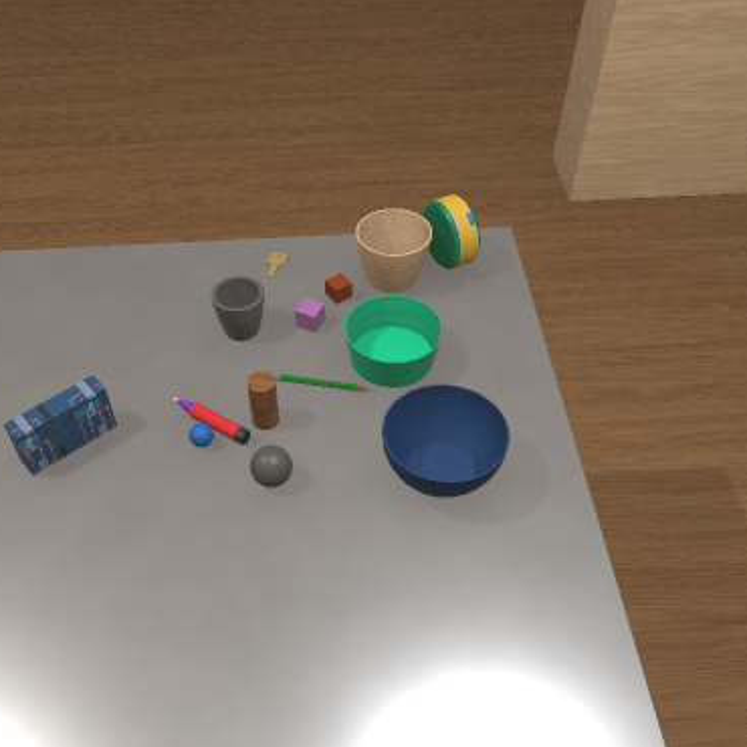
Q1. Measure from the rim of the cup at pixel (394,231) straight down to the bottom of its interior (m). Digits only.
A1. 0.061

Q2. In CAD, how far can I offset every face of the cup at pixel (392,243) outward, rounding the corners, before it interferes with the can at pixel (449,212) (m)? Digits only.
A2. 0.015

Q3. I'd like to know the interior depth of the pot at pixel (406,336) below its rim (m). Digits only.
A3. 0.043

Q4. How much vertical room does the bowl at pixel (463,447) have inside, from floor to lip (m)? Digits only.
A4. 0.057

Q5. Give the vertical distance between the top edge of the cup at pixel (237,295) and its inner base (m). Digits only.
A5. 0.051

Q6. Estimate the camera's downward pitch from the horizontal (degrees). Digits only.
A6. 46

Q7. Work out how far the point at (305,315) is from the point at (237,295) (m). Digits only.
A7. 0.085

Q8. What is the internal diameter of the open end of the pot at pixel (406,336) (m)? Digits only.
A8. 0.106

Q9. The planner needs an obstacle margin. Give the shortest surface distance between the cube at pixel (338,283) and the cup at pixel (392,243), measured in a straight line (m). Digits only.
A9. 0.025

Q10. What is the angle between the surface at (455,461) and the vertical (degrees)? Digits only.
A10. 90

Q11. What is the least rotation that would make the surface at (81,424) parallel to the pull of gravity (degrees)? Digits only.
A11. 0

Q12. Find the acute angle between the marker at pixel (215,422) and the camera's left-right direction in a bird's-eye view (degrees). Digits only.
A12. 33

